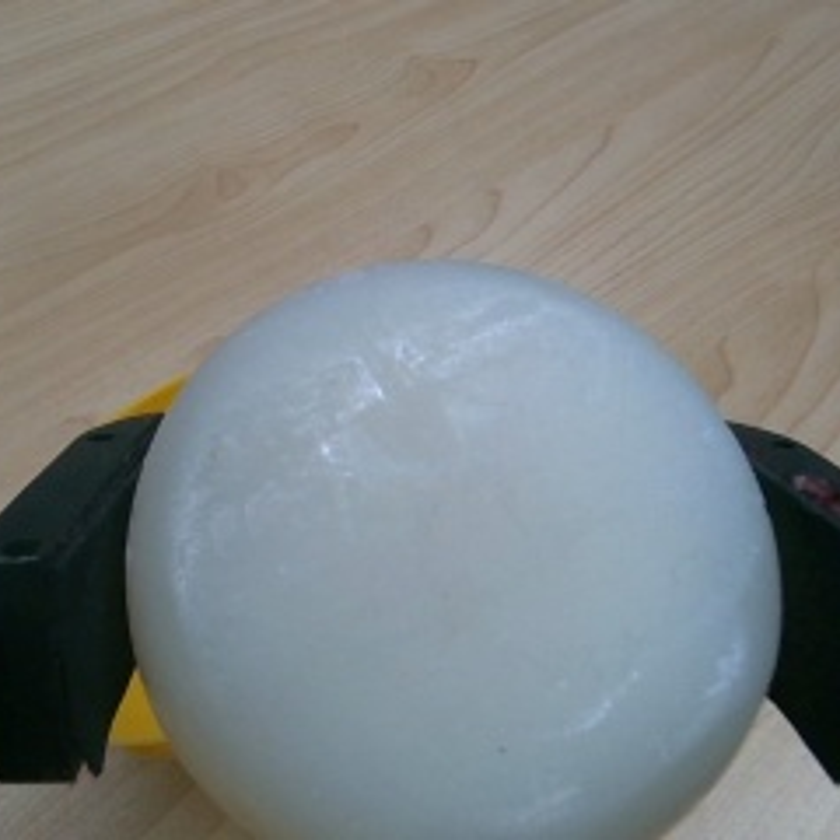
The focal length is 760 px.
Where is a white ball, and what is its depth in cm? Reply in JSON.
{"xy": [453, 593], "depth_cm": 6.7}
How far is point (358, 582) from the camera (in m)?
0.068
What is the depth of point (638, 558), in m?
0.069
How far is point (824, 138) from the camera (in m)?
0.312
